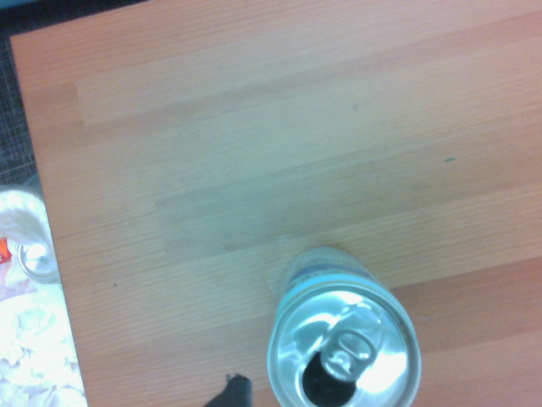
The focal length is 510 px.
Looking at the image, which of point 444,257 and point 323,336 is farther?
point 444,257

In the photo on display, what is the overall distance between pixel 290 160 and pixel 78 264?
15.0 cm

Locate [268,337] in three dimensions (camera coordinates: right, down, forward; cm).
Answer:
(-0.3, 8.6, 31.8)

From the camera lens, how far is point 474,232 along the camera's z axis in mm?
313

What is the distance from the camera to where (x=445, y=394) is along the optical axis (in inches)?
12.19

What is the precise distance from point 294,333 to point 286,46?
8.08 inches

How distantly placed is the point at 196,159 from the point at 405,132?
13.1cm

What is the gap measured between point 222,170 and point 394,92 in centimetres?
11.7

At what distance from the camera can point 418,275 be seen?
1.029ft

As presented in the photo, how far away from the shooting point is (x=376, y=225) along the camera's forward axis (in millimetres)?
316

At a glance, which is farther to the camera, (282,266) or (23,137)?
(23,137)

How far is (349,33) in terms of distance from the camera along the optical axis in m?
0.323

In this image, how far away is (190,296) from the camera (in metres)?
0.322

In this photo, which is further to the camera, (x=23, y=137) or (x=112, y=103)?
(x=23, y=137)

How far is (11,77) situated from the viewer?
32.94 inches

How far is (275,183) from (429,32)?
133 millimetres

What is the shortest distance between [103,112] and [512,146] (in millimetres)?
255

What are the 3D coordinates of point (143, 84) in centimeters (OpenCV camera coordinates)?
(-8.2, -7.3, 33.0)

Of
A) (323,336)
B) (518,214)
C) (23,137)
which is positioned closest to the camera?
(323,336)

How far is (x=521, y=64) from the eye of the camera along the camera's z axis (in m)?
0.316

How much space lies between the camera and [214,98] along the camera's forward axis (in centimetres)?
32.7

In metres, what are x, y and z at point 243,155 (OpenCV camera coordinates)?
(-0.018, -0.027, 0.324)

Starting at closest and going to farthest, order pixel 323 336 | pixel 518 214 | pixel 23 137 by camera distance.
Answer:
pixel 323 336
pixel 518 214
pixel 23 137
